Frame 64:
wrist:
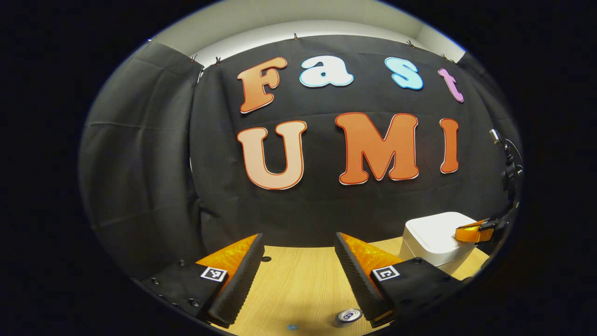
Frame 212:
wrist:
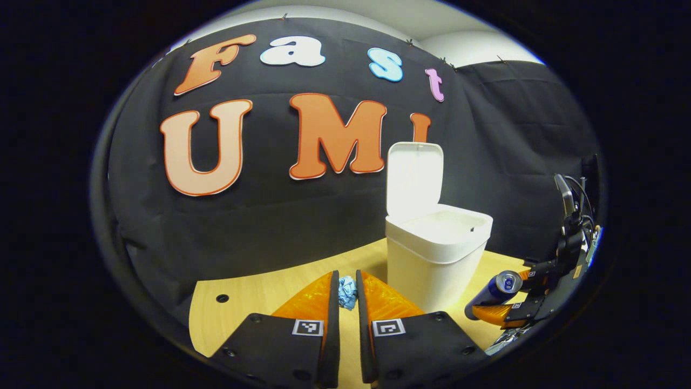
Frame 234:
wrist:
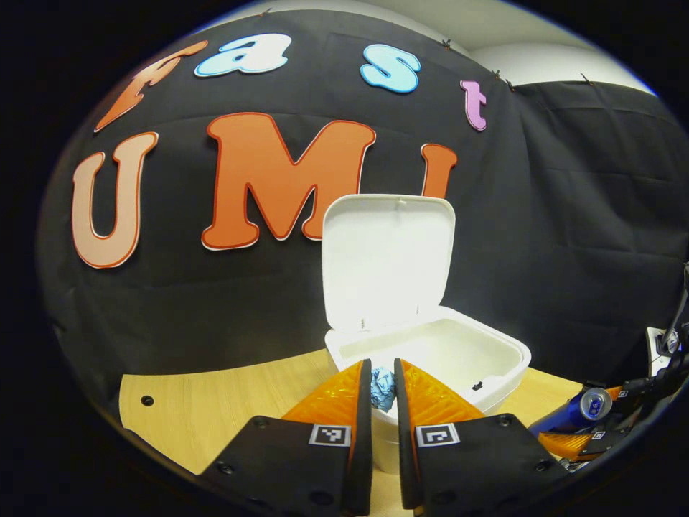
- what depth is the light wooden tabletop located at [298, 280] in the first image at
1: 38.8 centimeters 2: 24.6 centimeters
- 1
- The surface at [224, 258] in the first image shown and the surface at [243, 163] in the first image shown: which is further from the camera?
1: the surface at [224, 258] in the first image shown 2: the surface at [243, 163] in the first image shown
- 2
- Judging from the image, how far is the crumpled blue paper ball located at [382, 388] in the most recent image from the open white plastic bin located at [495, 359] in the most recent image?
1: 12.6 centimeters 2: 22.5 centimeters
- 2
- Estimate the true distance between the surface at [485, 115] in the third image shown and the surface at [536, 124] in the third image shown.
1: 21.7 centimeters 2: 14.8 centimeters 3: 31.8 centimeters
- 3
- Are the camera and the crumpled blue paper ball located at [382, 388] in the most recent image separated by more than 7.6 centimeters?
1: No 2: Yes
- 2
